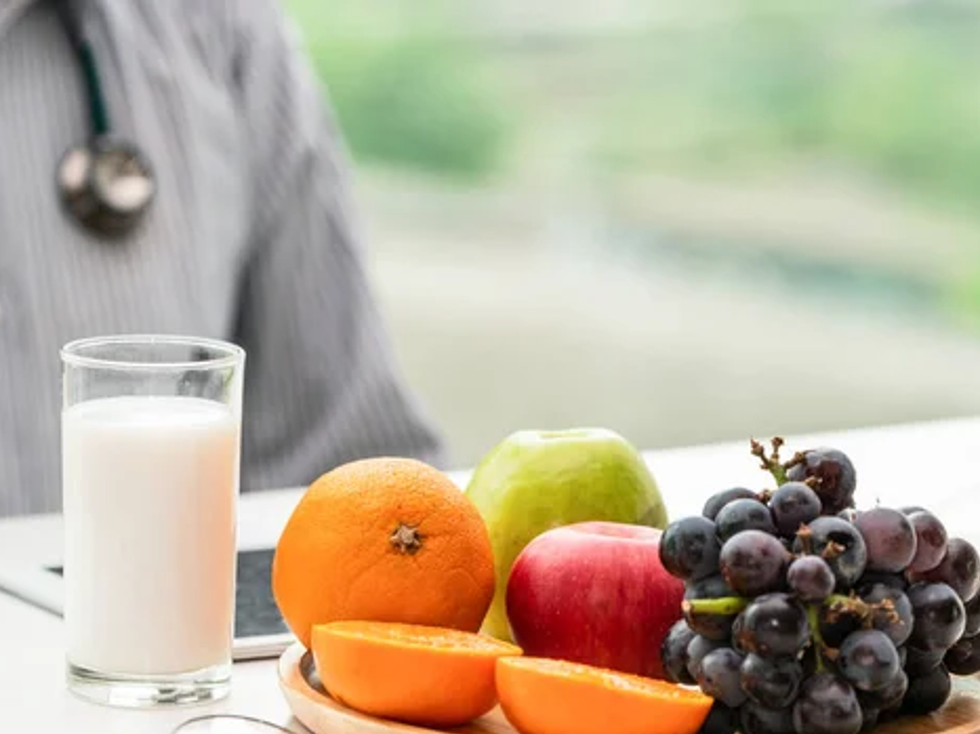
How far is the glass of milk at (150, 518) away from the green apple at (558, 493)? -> Around 0.166 m, point to point.
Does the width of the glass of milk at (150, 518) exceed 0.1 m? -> no
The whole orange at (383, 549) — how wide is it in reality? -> Probably around 0.080 m.
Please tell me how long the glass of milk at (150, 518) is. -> It's about 0.138 m long.
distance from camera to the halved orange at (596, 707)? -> I'd say 0.980 m.
